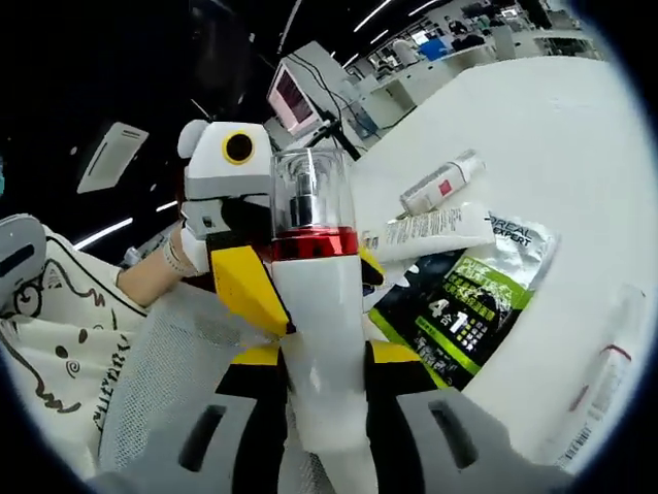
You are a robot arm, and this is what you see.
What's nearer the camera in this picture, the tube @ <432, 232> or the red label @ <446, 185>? The tube.
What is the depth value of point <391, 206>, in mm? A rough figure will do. 304 mm.
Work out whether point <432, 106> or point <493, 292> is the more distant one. Point <432, 106>.
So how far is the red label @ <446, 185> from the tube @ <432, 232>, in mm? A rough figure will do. 78 mm.
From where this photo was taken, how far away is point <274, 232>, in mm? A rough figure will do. 90 mm.
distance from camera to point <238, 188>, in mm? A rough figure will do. 162 mm.
